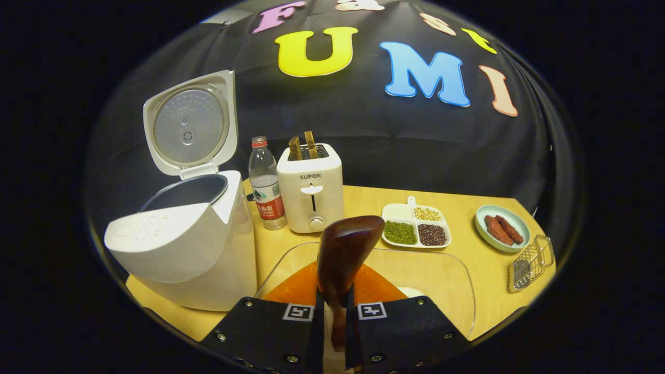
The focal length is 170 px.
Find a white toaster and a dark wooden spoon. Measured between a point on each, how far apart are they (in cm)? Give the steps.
White toaster: at (308, 175), depth ≈ 27.1 cm
Dark wooden spoon: at (349, 238), depth ≈ 7.0 cm
Gap across the image ≈ 7.0 cm
Depth gap = 27.1 − 7.0 = 20.1 cm
Distance = √(gap across the image² + depth gap²) = √(7.0² + 20.1²) = 21.3 cm
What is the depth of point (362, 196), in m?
0.48
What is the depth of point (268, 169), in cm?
29.4
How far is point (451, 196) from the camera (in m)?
0.44
